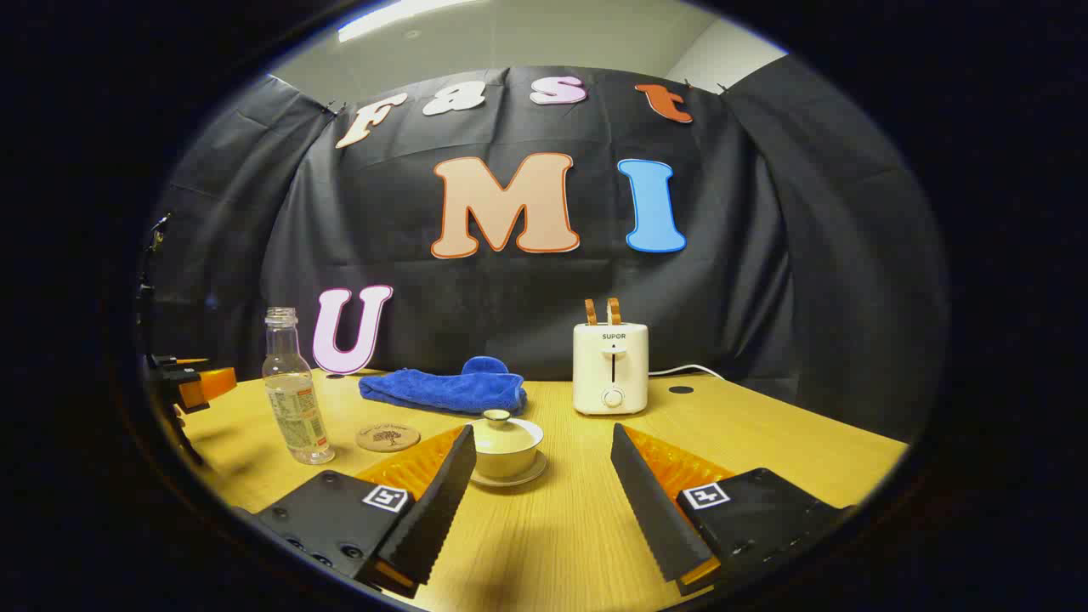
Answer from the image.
If the camera were focused on the lidded cream teacup, would switching to the white toaster mean focusing nearer?
a) yes
b) no
b) no

Towing the lidded cream teacup and the white toaster away from the lens together, is the lidded cream teacup the trailing one?
a) yes
b) no
a) yes

